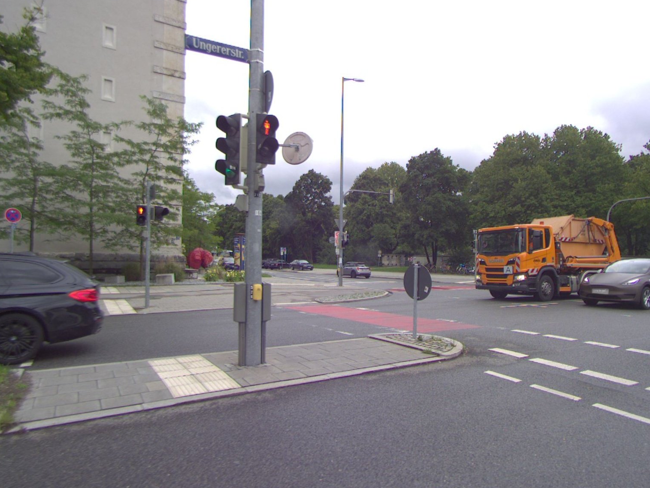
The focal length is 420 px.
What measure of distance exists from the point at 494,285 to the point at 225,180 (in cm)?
1447

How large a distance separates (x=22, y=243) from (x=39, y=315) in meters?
19.5

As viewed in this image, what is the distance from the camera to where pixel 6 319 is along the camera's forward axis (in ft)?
19.0

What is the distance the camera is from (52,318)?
601cm

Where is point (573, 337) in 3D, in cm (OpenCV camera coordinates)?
(442, 160, 736)

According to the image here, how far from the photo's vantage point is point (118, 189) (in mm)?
23948

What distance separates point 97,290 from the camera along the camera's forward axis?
6381 millimetres

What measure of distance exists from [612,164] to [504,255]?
1275 inches

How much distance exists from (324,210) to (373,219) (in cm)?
1522

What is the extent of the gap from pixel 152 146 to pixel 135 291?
20400mm

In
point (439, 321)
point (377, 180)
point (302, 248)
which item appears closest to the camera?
point (439, 321)

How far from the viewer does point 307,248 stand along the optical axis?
7975 centimetres

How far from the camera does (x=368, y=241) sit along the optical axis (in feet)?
203

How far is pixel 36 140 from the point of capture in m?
22.0

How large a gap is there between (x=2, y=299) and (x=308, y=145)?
14.8 ft

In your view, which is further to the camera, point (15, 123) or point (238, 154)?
point (15, 123)

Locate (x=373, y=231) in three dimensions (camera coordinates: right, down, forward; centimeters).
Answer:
(711, -171, 6194)

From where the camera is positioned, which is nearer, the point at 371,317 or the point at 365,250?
the point at 371,317

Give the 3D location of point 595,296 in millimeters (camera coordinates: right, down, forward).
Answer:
(9529, 1771, 14580)

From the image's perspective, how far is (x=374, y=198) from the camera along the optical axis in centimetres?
6629

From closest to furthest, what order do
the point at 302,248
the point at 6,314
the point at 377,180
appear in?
the point at 6,314, the point at 377,180, the point at 302,248

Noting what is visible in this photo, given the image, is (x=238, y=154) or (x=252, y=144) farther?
(x=238, y=154)

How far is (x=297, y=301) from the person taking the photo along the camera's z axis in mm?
14782
